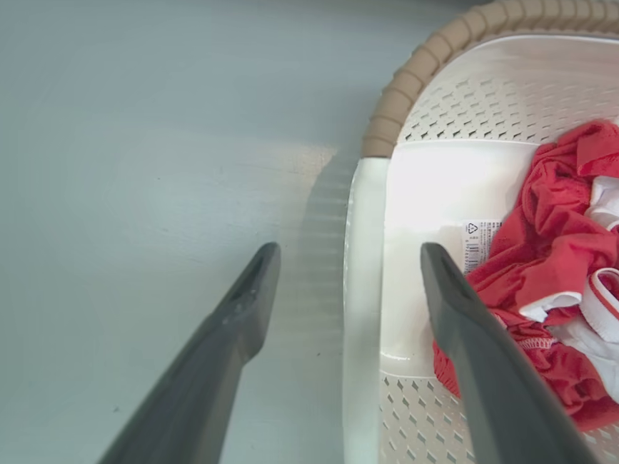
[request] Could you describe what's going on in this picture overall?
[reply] A gripper with two dark fingers is positioned over the rim of a white plastic basket, with one finger on each side of the edge. Red and white fabric lies crumpled inside the basket. The rest of the view is mostly a plain, smooth grey-blue surface.
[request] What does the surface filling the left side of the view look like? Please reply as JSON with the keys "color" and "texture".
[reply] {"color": "grey-blue", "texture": "smooth"}
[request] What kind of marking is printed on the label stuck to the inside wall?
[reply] A black-and-white barcode
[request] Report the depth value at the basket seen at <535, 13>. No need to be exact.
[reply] 118 millimeters.
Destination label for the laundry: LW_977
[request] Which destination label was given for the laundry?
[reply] LW_977
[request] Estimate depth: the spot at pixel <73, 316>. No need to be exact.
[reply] 240 millimeters.
